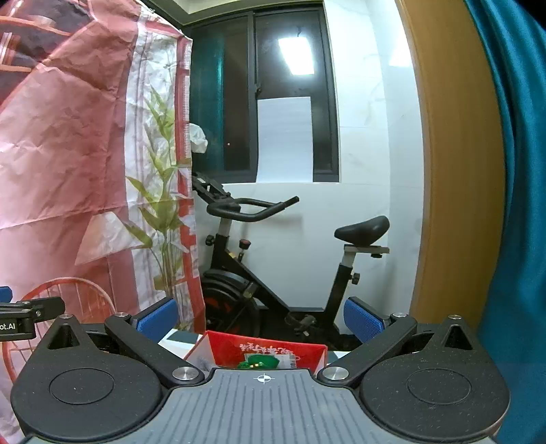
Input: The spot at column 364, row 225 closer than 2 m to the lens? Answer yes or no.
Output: yes
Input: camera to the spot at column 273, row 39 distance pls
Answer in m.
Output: 1.294 m
